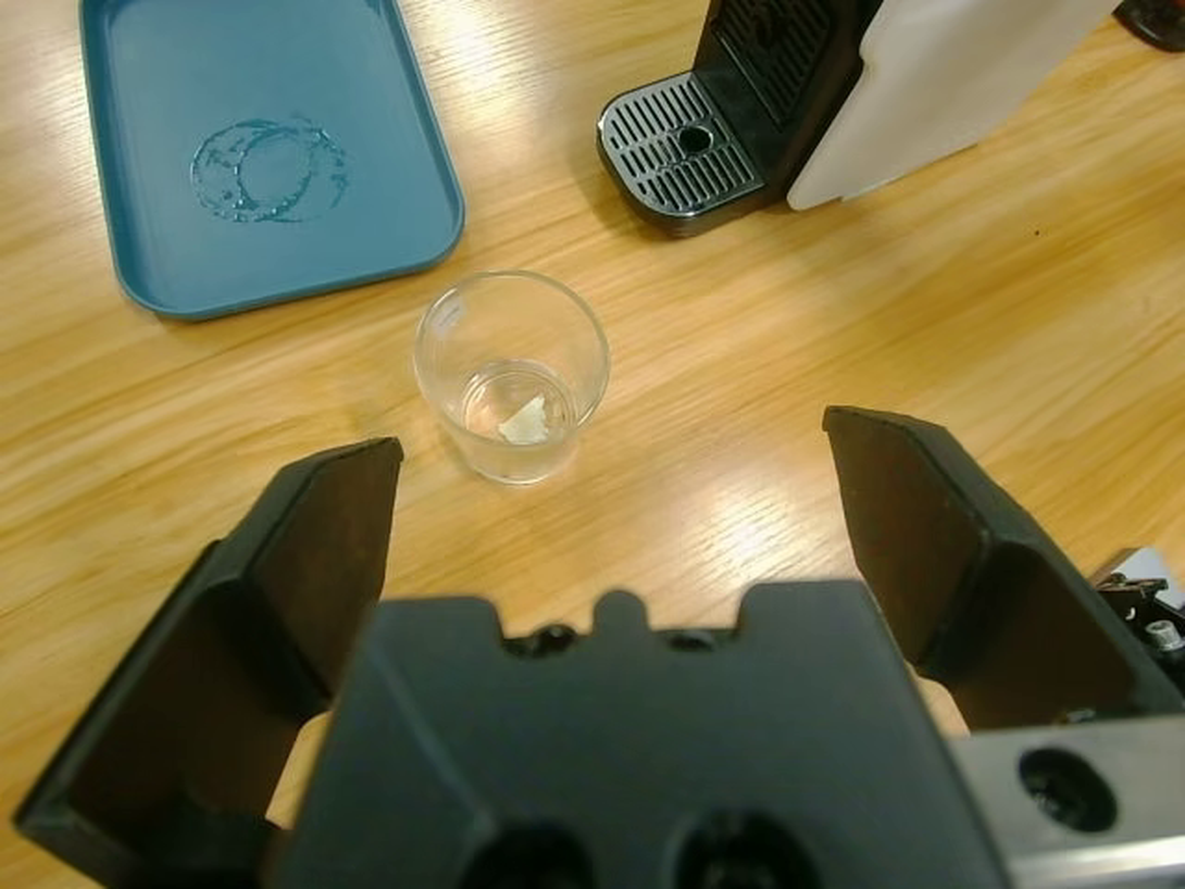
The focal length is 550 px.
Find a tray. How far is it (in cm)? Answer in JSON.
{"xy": [261, 150], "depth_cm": 29.2}
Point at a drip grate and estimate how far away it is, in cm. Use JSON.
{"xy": [684, 152], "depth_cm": 30.4}
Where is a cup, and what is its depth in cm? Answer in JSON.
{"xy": [513, 376], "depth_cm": 28.8}
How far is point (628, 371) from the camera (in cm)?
29.9
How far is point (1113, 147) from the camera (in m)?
0.393
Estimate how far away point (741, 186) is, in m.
0.304
